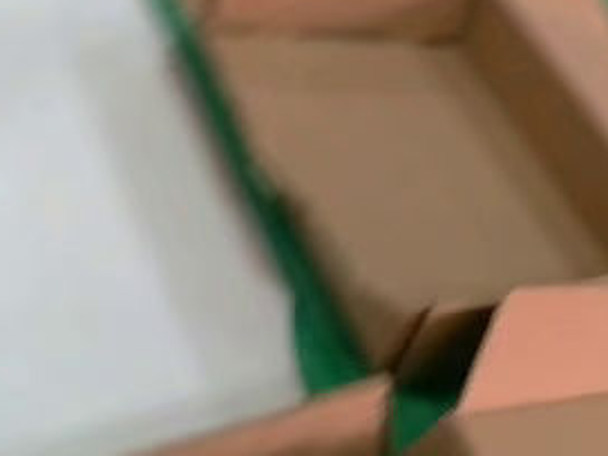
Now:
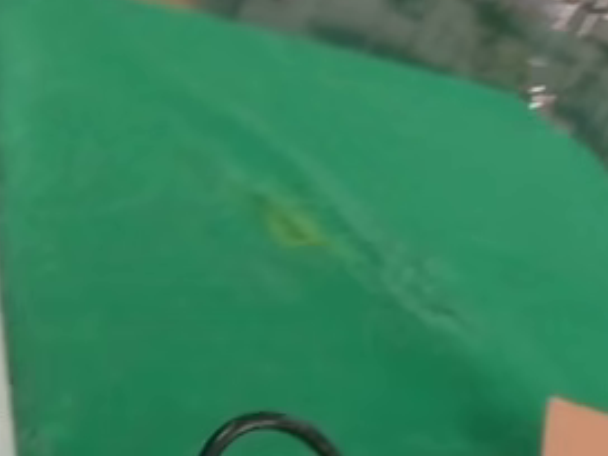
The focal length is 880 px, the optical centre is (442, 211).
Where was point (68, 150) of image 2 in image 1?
out of view
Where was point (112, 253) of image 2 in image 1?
out of view
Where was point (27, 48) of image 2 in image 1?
out of view
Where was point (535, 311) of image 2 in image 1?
out of view
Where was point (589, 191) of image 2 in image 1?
out of view
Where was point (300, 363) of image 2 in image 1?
out of view
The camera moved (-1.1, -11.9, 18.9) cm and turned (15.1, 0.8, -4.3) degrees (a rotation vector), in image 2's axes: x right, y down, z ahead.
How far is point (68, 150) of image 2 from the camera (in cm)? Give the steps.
Match in image 1: out of view, so can't triangulate
Depth by eye ≈ 50.7 cm
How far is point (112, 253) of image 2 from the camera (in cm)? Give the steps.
Match in image 1: out of view, so can't triangulate
Depth by eye ≈ 45.4 cm
